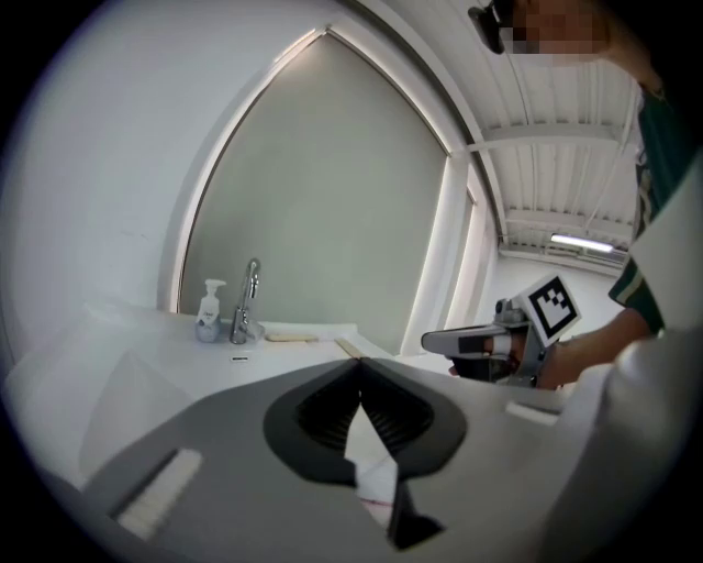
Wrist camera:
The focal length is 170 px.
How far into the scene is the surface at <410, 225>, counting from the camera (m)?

1.161 m from the camera.

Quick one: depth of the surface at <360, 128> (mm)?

737 mm or so.

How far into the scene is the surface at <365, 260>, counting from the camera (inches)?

The depth is 37.2 in.

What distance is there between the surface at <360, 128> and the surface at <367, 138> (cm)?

Best guess: 6.8 cm.

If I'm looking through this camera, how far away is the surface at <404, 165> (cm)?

Roughly 100.1 cm.

